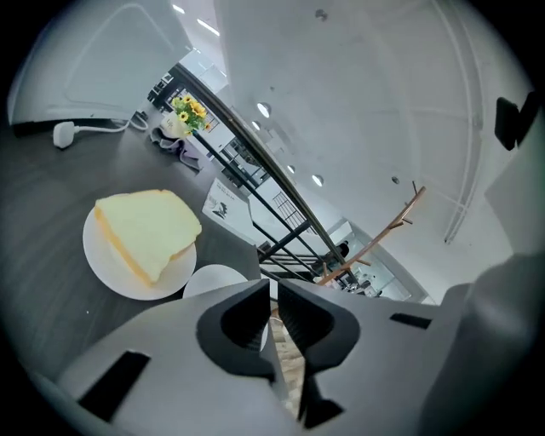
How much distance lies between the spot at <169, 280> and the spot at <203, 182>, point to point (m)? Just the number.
0.360
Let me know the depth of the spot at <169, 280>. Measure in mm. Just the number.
121
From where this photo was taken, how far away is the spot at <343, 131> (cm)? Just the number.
295.9
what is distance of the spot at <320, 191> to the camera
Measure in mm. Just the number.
5485
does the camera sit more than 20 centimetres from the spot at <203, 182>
Yes.
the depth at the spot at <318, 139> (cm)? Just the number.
403.3
